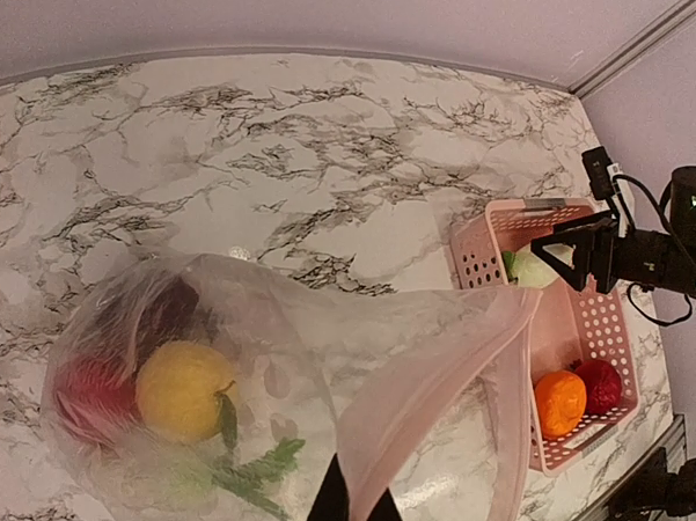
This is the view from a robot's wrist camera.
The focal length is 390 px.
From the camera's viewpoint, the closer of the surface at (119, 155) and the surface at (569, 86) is the surface at (119, 155).
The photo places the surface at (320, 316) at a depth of 14.0 inches.
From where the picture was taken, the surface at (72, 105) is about 13.3 inches away.
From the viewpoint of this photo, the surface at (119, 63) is 14.5 inches away.
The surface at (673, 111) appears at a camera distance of 20.4 inches.
